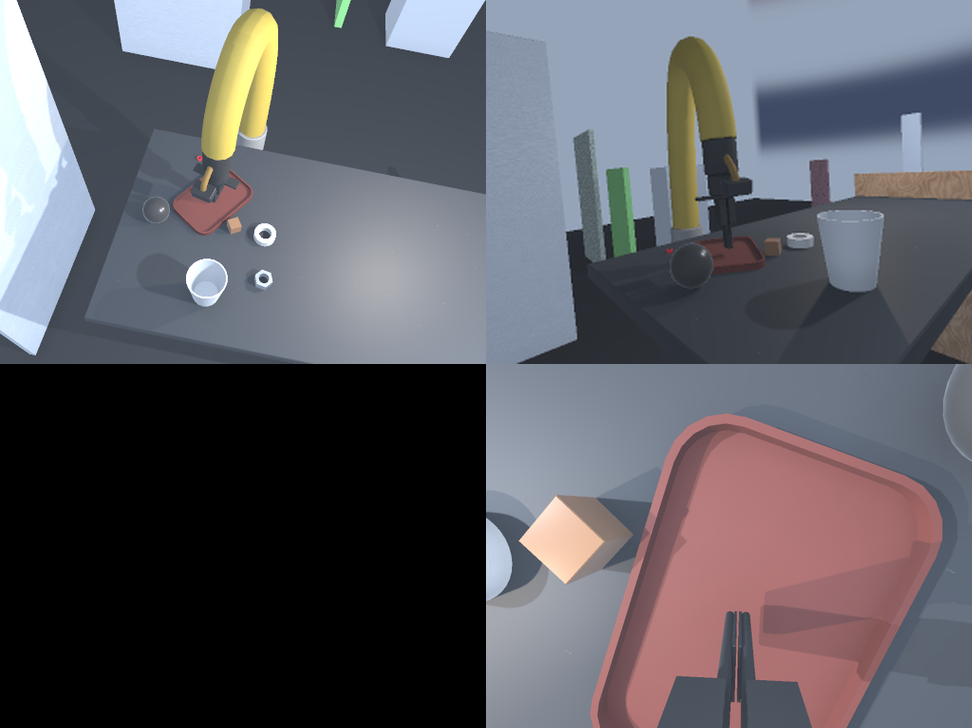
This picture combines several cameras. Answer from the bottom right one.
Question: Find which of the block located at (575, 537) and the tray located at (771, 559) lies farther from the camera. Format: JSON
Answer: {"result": "tray"}

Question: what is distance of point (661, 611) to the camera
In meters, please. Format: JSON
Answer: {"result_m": 0.136}

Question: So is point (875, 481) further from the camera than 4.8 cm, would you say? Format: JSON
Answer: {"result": true}

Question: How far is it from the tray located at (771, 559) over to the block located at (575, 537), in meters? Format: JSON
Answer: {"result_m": 0.091}

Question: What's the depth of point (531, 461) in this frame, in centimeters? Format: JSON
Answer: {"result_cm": 13.1}

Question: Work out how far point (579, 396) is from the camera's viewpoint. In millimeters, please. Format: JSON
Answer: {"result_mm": 124}

